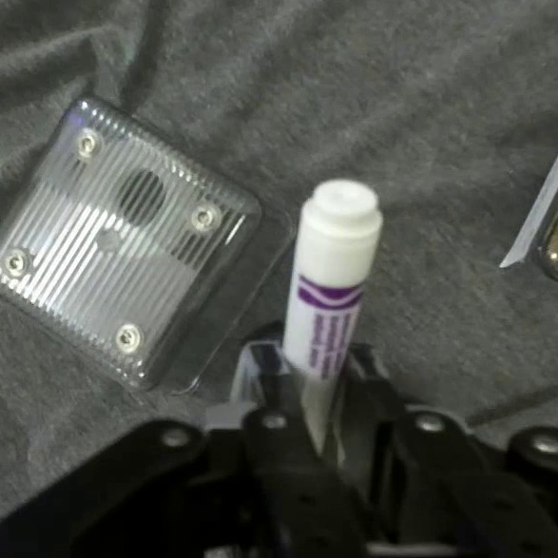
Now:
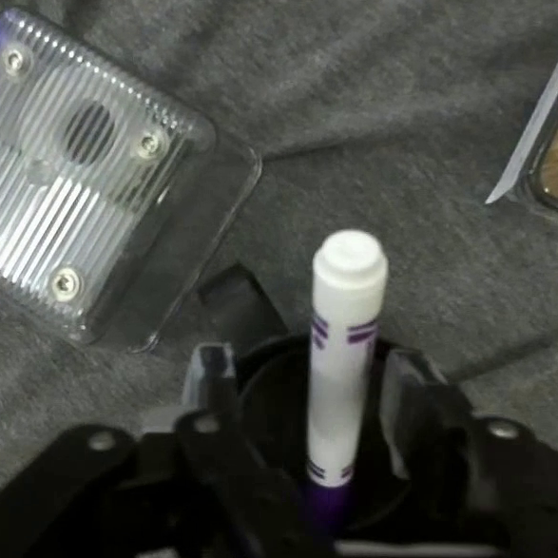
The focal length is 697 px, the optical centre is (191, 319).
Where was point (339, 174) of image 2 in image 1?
hidden
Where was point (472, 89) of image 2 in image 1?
[487, 163]
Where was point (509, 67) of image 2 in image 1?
[521, 146]
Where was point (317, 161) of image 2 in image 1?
hidden
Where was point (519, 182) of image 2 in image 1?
[530, 251]
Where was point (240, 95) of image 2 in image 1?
[277, 164]
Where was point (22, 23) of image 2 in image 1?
[94, 110]
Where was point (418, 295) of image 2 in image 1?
[438, 347]
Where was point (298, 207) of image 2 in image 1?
hidden
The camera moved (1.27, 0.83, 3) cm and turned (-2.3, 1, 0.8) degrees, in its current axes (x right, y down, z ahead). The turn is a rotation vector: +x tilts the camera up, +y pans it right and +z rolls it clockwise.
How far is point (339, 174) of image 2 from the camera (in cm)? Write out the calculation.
Same point in image 1: hidden, so can't triangulate
Depth by eye ≈ 28.4 cm
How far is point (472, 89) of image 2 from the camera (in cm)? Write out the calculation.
Same point in image 1: (487, 163)
Lens distortion: small
With the camera's turn undone = (487, 163) rotated by (2.3, -1, -0.8) degrees = (473, 131)
Shift in y = 131 - 89 = 42 px
Pixels from centre = 131 - 319 = -188 px
Depth = (focal length × move down - pixels from centre × move ahead) / shift = (697 × 0.83 - (-188) × 3) / 42 = (578.51 - (-564)) / 42 = 1142.51 / 42 = 27.2 cm
